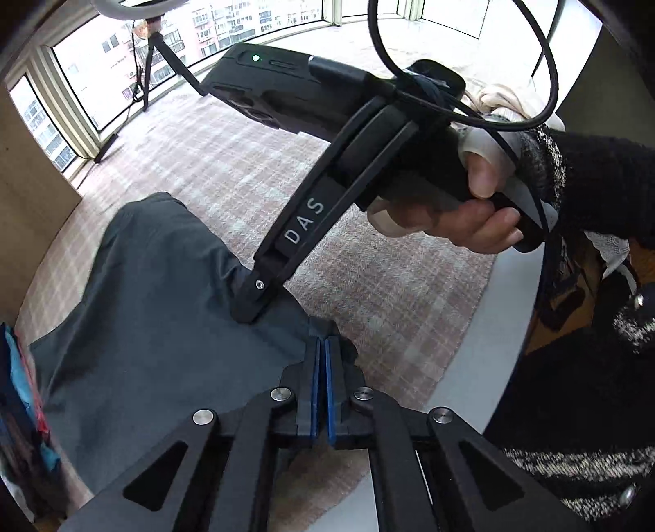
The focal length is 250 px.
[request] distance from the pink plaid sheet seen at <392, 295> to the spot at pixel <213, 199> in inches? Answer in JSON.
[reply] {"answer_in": 9}
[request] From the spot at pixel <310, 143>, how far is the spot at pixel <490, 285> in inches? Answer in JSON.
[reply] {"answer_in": 11}
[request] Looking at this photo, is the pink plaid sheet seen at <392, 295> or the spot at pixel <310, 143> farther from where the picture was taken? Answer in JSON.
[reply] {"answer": "spot at pixel <310, 143>"}
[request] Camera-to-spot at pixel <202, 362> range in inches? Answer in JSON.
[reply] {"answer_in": 7}
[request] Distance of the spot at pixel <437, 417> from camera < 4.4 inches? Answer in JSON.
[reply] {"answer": true}
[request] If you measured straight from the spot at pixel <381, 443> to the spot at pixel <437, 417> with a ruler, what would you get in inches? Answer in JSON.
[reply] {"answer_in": 1}
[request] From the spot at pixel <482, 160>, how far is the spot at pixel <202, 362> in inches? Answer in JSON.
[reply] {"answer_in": 9}
